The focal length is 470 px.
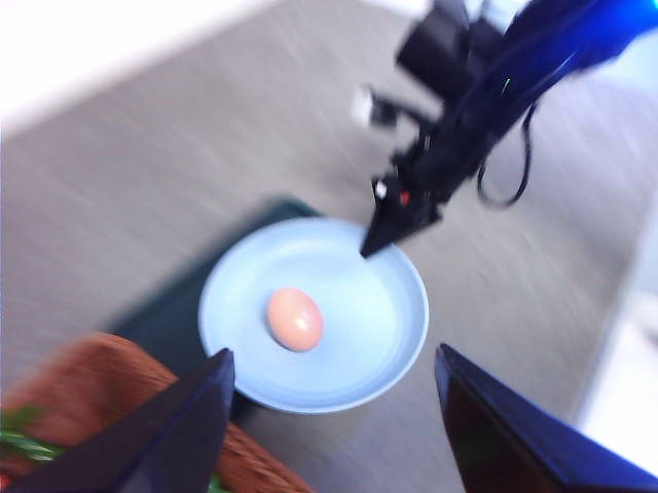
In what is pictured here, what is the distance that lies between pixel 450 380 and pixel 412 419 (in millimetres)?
335

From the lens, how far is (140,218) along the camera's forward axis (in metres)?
0.574

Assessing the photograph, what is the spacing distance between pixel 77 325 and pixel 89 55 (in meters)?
0.468

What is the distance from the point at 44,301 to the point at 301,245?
27.6 centimetres

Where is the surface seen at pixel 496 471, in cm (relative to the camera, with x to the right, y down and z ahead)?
(2.9, 4.3, 9.0)

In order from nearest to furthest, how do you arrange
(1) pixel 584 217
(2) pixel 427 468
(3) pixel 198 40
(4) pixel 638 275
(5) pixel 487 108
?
1. (5) pixel 487 108
2. (2) pixel 427 468
3. (4) pixel 638 275
4. (1) pixel 584 217
5. (3) pixel 198 40

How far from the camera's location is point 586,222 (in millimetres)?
596

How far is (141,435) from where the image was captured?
81mm

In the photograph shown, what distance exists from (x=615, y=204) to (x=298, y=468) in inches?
20.33

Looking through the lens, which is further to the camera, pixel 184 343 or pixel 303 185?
pixel 303 185

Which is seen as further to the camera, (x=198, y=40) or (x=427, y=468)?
(x=198, y=40)

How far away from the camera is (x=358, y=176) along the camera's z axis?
0.642 meters

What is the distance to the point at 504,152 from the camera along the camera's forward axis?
0.684 meters

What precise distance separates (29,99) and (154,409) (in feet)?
2.499

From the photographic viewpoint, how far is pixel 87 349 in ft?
1.271

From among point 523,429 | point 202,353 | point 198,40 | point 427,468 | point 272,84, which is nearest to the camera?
point 523,429

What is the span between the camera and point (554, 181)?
2.118 feet

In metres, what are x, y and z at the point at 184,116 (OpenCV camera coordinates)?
(-0.240, -0.198, 0.715)

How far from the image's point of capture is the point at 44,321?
475 millimetres

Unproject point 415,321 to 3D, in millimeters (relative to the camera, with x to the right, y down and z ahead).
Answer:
(67, 69, 422)

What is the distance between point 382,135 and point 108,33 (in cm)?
45.8

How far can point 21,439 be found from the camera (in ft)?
1.124

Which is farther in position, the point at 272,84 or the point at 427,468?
the point at 272,84
